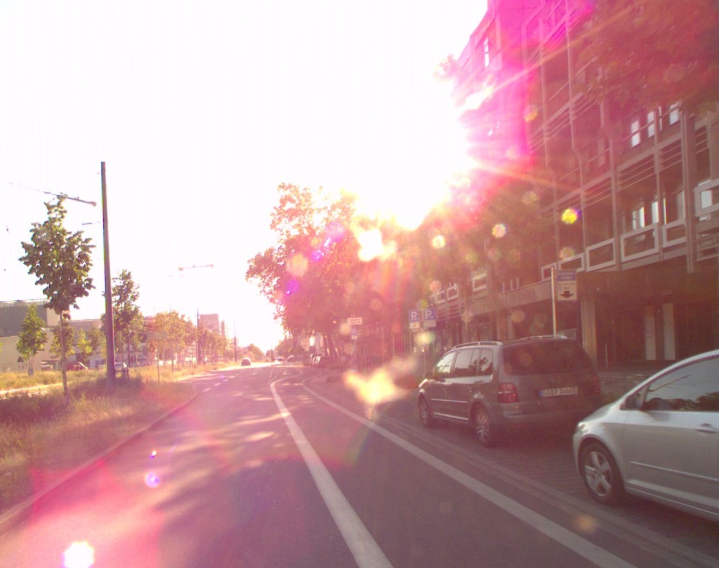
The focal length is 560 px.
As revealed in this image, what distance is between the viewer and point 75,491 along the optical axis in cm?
577

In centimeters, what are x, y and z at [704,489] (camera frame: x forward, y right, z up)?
(487, 258, -160)

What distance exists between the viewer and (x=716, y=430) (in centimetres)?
473

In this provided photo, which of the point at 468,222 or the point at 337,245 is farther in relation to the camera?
the point at 337,245

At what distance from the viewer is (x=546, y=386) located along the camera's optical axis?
29.7ft

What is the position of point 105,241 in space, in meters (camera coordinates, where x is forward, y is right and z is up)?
(22.48, -10.74, 1.89)

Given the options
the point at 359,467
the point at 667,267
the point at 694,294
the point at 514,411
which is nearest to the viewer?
the point at 359,467

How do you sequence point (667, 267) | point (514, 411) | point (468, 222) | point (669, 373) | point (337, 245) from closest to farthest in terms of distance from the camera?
point (669, 373) < point (514, 411) < point (468, 222) < point (667, 267) < point (337, 245)

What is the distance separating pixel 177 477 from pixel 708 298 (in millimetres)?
22739

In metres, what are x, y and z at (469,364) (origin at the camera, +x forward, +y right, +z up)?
(10.03, 1.74, -1.38)

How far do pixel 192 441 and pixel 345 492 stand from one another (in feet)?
15.4

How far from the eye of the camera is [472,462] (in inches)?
327

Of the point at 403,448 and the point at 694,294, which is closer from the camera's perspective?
the point at 403,448

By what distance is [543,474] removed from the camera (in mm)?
7414

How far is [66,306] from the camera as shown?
14916mm

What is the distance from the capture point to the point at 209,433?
11009 millimetres

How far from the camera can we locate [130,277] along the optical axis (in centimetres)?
2530

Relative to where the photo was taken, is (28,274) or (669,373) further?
(28,274)

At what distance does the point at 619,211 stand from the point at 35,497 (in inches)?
1019

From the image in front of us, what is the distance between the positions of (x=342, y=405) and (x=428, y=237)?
19.4ft

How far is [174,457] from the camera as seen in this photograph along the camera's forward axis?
8227 millimetres

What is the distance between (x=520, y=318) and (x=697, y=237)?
1128cm

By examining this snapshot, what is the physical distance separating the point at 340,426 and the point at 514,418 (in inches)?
173
